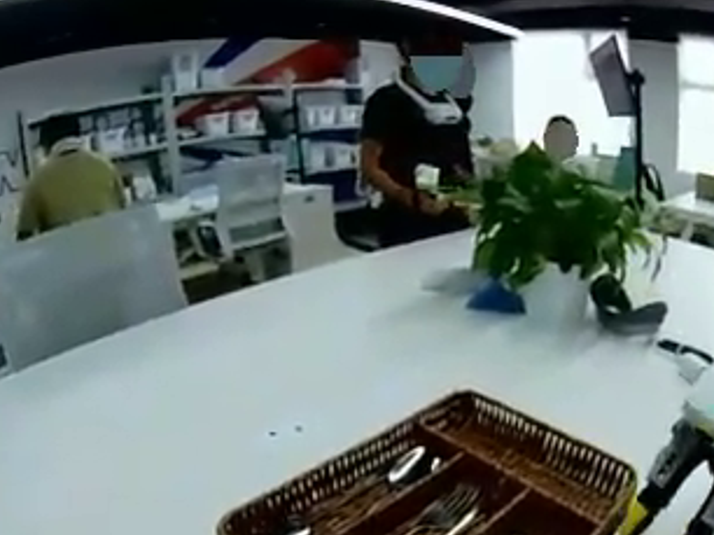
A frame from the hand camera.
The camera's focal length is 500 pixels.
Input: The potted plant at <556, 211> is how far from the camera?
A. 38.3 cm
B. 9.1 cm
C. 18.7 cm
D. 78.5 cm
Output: D. 78.5 cm
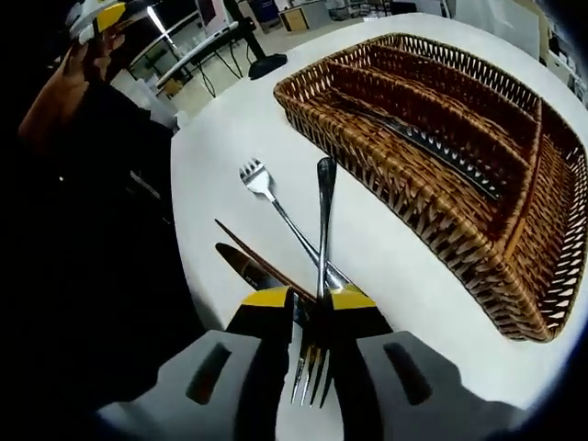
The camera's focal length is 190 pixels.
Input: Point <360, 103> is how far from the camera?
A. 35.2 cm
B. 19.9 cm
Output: B. 19.9 cm
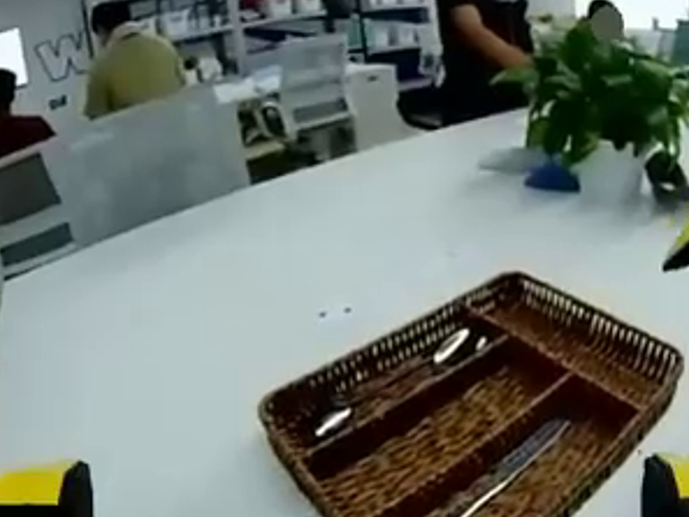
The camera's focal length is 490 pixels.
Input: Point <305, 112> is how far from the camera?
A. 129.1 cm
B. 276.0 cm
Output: B. 276.0 cm
